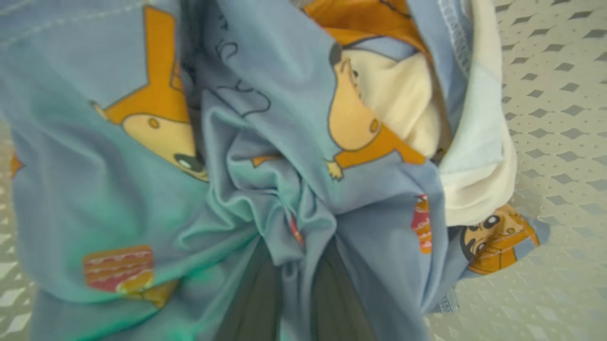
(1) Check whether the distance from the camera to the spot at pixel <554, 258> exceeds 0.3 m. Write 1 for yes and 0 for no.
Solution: 0
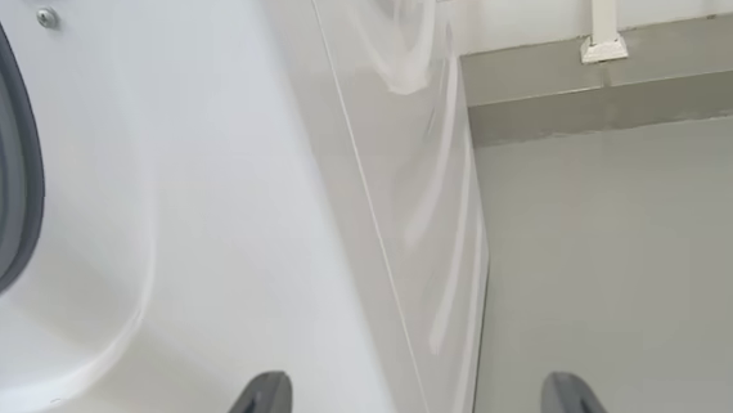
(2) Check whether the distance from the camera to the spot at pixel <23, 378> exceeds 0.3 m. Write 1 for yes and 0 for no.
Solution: 1
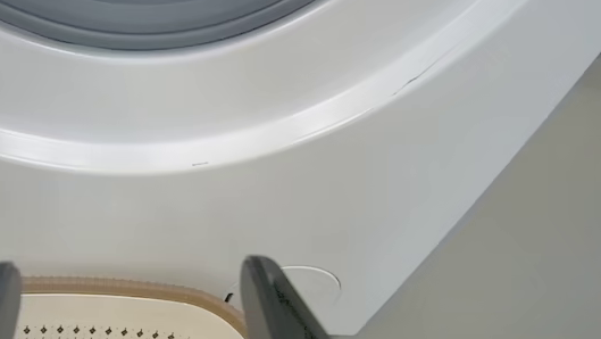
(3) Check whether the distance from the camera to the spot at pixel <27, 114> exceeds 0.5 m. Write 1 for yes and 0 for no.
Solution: 0
